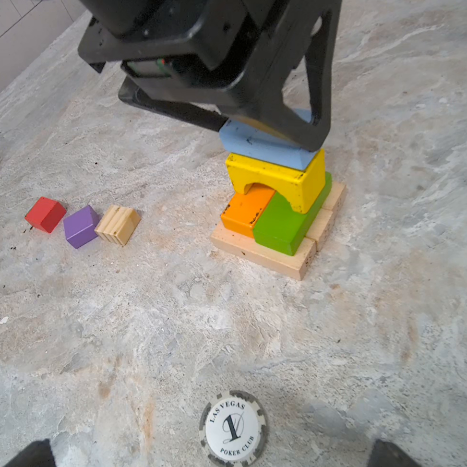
In this photo, with respect to the tower, does the purple cube at (82, 226) appear left or right? Answer in JSON. -> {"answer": "left"}
Where the red cube at (46, 214) is the reference, is the poker chip right or left of it in the photo? Answer in JSON. -> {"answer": "right"}
The striped natural cube at (118, 225) is the target. Which way does the tower have to move in the image to reach it, right or left? Answer in JSON. -> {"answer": "left"}
Would getting the blue block at (258, 142) to the red cube at (46, 214) involve moving it closer to the camera or farther from the camera? Answer in JSON. -> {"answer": "farther"}
In image coordinates, must the red cube at (46, 214) move up or down to reach the blue block at (258, 142)? Answer in JSON. -> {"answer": "up"}
From the viewpoint of the camera, is the purple cube at (82, 226) to the right or left of the blue block at (258, 142)? Answer in JSON. -> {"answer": "left"}
